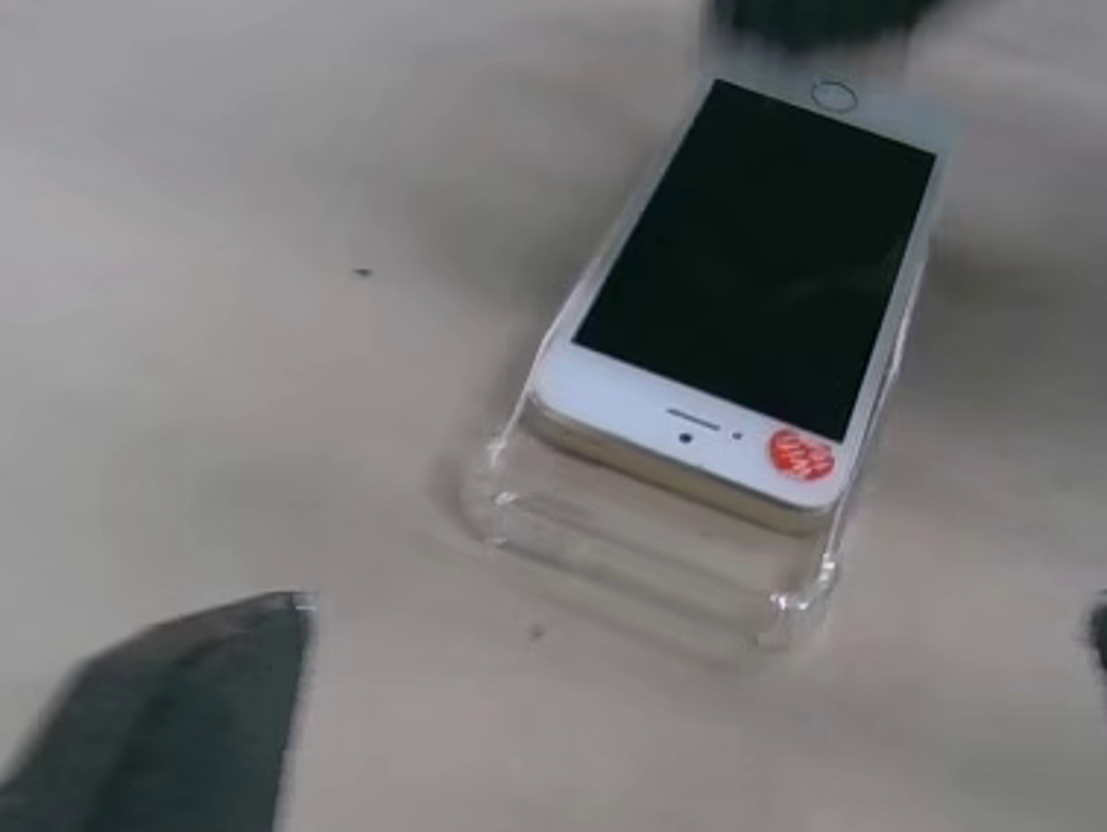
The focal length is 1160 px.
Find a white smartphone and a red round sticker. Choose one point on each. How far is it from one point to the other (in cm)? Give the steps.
White smartphone: pixel (721, 350), depth ≈ 19.8 cm
Red round sticker: pixel (798, 455), depth ≈ 18.7 cm
Offset across the image ≈ 2.2 cm
Depth offset = 19.8 - 18.7 = 1.1 cm
Straight-line distance = √(offset across the image² + depth offset²) = √(2.2² + 1.1²) = 2.5 cm
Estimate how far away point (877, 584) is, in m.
0.186
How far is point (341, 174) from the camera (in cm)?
22.8
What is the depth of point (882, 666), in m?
0.174
